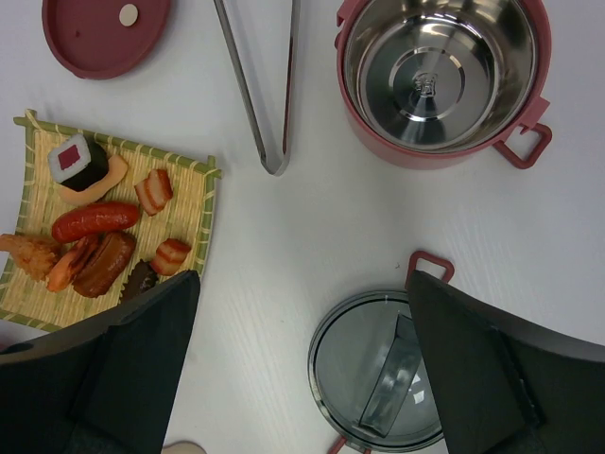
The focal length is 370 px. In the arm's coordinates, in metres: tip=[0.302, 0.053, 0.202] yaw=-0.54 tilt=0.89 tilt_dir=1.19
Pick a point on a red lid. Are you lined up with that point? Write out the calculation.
Red lid: pixel (104, 33)
Spot straight below the gripper: (344, 252)
Error right in the picture: about -0.235 m
Error up in the picture: about 0.216 m
Picture right, in the arm's axes = (cos(yaw), sin(yaw)) = (cos(-0.54), sin(-0.54)) = (0.858, -0.514)
Picture up, in the arm's axes = (-sin(yaw), cos(yaw)) = (0.514, 0.858)
Move = error right * picture right + error up * picture up = -0.235 * (0.858, -0.514) + 0.216 * (0.514, 0.858) = (-0.091, 0.306) m
Target = tip + move = (0.302, 0.053) + (-0.091, 0.306) = (0.211, 0.359) m
Length of the move = sqrt((-0.091)^2 + 0.306^2) = 0.319 m
Lined up (within 0.02 m)? 0.319 >= 0.02, so no
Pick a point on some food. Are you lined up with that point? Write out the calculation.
Food: pixel (95, 219)
Spot straight below the gripper: (344, 252)
Error right in the picture: about -0.229 m
Error up in the picture: about 0.030 m
Picture right, in the arm's axes = (cos(yaw), sin(yaw)) = (cos(-0.54), sin(-0.54)) = (0.858, -0.514)
Picture up, in the arm's axes = (-sin(yaw), cos(yaw)) = (0.514, 0.858)
Move = error right * picture right + error up * picture up = -0.229 * (0.858, -0.514) + 0.030 * (0.514, 0.858) = (-0.181, 0.143) m
Target = tip + move = (0.302, 0.053) + (-0.181, 0.143) = (0.121, 0.196) m
Length of the move = sqrt((-0.181)^2 + 0.143^2) = 0.231 m
Lined up (within 0.02 m)? 0.231 >= 0.02, so no
